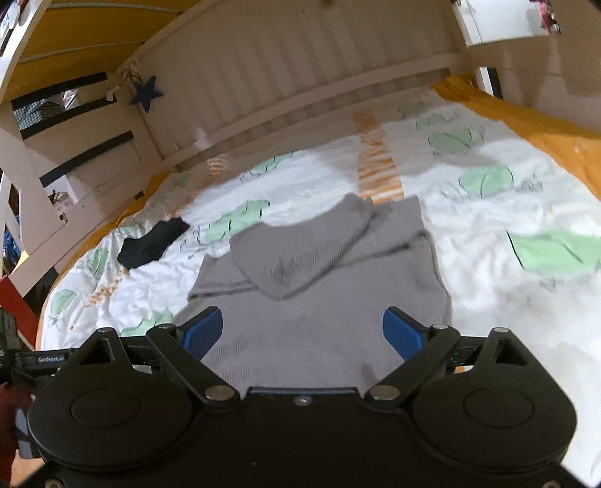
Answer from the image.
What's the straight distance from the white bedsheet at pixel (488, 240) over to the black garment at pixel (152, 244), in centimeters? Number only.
87.8
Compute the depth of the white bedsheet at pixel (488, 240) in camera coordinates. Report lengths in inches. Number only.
11.4
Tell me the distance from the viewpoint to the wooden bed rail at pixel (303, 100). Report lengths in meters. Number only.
1.282
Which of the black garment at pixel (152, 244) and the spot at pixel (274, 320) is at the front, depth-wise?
spot at pixel (274, 320)
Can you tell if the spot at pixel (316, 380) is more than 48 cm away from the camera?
no
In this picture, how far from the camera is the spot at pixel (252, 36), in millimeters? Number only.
1139
